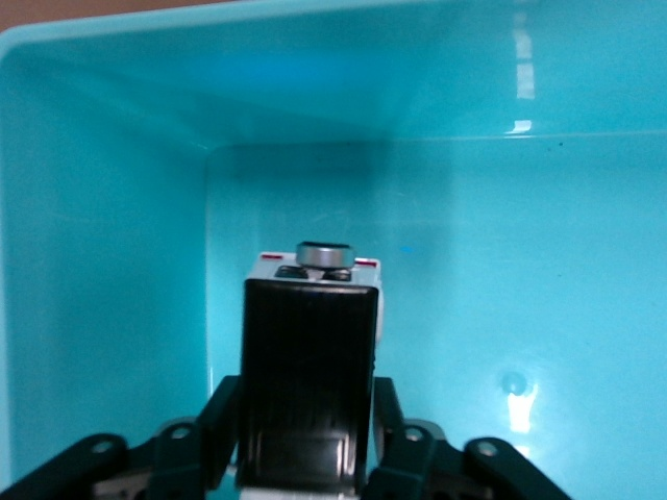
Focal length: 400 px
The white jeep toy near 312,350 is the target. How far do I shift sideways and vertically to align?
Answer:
0.003 m to the right and 0.034 m up should do it.
